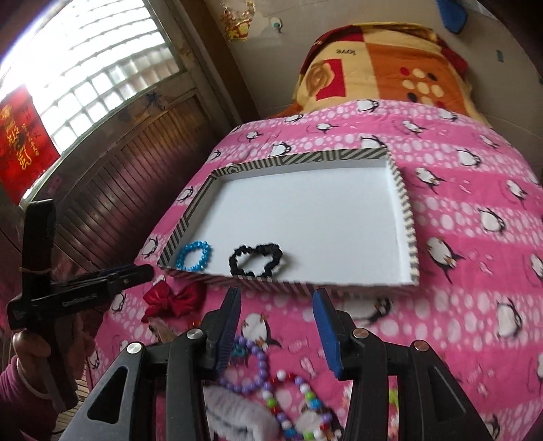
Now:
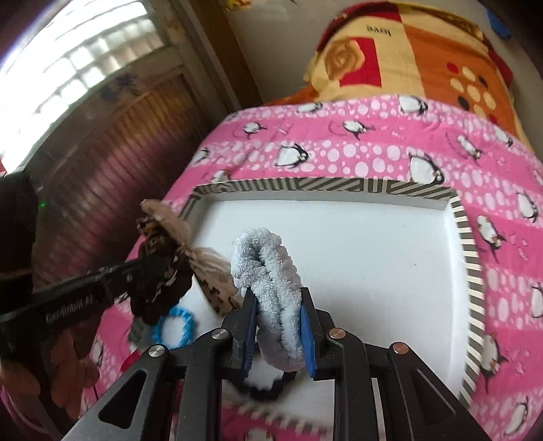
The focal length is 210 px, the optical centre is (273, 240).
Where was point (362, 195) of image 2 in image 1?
[325, 164]
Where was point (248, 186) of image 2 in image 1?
[250, 166]
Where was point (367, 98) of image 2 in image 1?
[334, 106]
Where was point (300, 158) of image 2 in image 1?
[286, 150]
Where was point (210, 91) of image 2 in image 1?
[217, 110]
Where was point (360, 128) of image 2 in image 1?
[328, 127]
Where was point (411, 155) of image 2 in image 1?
[362, 138]
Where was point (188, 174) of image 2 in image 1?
[205, 168]
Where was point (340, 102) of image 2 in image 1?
[315, 112]
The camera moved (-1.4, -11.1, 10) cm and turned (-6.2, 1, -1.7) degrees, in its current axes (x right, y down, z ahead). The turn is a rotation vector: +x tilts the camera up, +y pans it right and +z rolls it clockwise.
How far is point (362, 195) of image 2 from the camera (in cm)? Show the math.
Match in image 1: (325, 164)
Lens distortion: too large to triangulate
Depth ≈ 21.1 cm
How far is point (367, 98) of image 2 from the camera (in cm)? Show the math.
Match in image 1: (334, 106)
Lens distortion: too large to triangulate
Depth ≈ 27.6 cm
